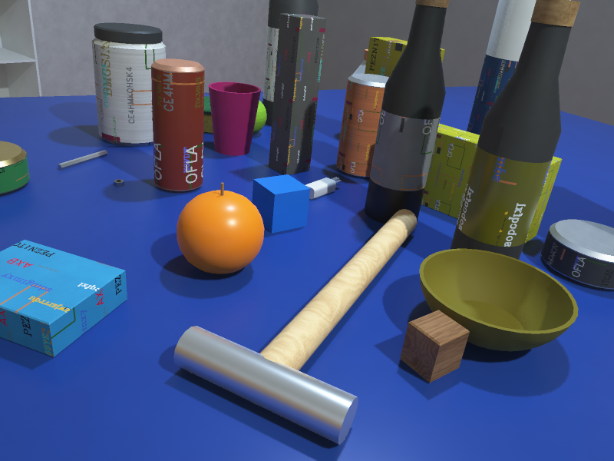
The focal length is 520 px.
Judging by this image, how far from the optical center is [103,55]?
0.633 metres

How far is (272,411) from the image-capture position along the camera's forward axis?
0.952 feet

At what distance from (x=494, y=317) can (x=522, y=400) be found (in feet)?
0.279

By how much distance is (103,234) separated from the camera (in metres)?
0.465

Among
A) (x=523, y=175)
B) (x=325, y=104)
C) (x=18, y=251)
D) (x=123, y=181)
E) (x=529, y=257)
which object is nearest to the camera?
(x=18, y=251)

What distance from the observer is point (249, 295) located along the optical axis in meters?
0.403

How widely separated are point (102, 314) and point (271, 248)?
16.6 centimetres

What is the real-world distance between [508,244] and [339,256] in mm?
146

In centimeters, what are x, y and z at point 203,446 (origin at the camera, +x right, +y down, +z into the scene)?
(-5.5, 11.4, 27.3)

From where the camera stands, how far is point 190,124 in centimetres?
53.3

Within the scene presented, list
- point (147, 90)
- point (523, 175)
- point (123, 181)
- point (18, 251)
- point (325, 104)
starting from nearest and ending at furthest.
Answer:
point (18, 251), point (523, 175), point (123, 181), point (147, 90), point (325, 104)

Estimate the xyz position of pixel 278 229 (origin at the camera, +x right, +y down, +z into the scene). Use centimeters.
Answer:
(-2.8, -0.1, 50.4)

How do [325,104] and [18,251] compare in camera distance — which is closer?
[18,251]

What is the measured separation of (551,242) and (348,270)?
0.720 feet

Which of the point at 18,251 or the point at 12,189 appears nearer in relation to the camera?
the point at 18,251

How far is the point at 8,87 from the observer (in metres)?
1.950

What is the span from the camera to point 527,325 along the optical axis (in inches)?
15.54

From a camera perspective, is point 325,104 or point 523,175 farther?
point 325,104

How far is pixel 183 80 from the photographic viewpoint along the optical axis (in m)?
0.509

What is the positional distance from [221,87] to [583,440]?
579 mm

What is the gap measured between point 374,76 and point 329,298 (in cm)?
38.1

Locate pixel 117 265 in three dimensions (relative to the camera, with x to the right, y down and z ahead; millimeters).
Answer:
(-155, 29, 421)

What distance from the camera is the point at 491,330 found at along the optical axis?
1.100 feet
